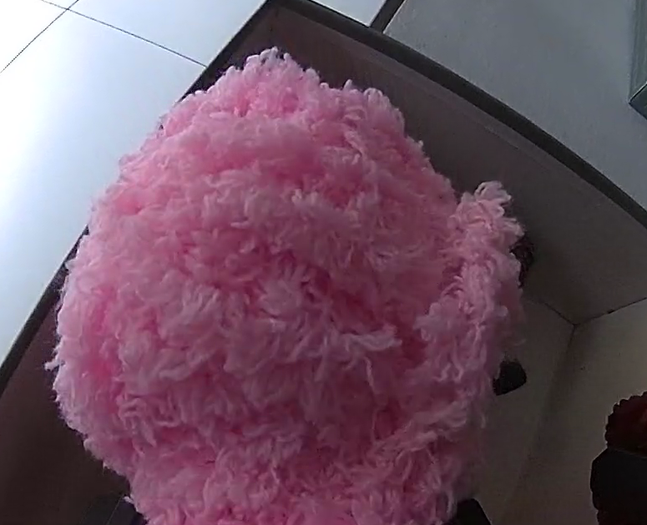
(1) Of the surface at 220,245 and the surface at 61,143, which is a longer way from the camera?
Solution: The surface at 61,143
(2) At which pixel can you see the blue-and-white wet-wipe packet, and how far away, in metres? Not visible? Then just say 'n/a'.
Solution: n/a
(3) Find the open box and give the pixel. Not visible? Then just say 'n/a'.
Solution: 605,238
(4) Please determine whether the surface at 576,325 is closer to the camera than the surface at 509,155.
Solution: No
